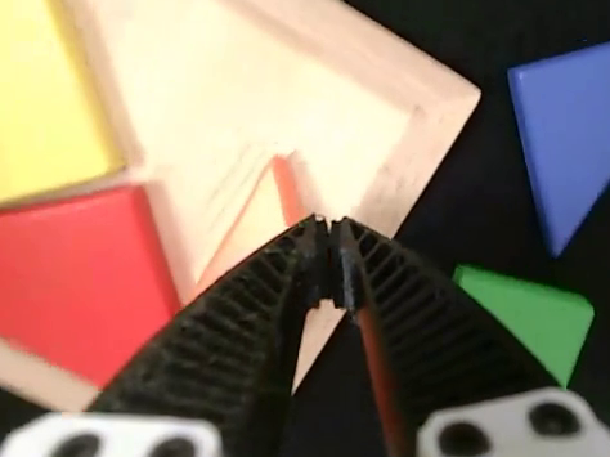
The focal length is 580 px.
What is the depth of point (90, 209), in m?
0.136
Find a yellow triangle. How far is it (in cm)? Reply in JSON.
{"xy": [21, 75], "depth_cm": 13.1}
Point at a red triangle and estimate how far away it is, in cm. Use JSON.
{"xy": [72, 281], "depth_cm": 13.9}
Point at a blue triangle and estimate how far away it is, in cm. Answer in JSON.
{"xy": [600, 113], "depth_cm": 13.9}
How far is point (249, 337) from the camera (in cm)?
9.1
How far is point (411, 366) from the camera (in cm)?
8.7
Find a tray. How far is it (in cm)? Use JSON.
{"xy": [394, 75], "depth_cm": 13.6}
